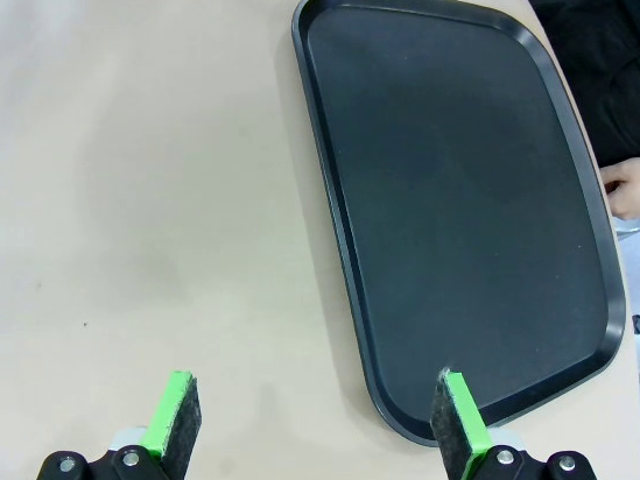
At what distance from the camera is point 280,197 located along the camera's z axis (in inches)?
10.07

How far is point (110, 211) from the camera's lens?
0.739 ft

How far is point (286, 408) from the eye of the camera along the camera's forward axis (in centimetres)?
22.7

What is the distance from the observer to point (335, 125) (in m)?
0.28

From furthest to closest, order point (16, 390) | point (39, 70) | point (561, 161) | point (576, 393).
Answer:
point (561, 161), point (576, 393), point (39, 70), point (16, 390)

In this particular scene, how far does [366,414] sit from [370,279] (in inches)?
3.30

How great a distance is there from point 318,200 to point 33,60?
0.23 m

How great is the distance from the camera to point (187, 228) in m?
0.23

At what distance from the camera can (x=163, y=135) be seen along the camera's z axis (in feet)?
0.80

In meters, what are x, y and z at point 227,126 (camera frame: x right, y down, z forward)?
(-0.058, -0.073, 0.257)

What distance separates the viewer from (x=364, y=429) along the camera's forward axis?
0.24 meters

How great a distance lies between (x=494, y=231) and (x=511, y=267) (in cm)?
3.0

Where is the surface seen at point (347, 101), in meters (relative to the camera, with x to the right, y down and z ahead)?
(0.020, -0.096, 0.282)

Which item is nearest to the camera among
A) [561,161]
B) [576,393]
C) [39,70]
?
[39,70]

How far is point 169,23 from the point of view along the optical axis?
263mm

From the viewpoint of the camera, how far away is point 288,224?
25.3 cm

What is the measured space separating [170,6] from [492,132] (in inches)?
10.58

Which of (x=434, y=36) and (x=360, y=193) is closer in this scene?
(x=360, y=193)

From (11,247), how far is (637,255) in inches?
83.93

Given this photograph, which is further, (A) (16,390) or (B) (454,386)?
(A) (16,390)

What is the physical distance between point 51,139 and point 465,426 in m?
0.27

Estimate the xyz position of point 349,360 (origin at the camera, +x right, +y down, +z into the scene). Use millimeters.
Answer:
(18, 72, 244)
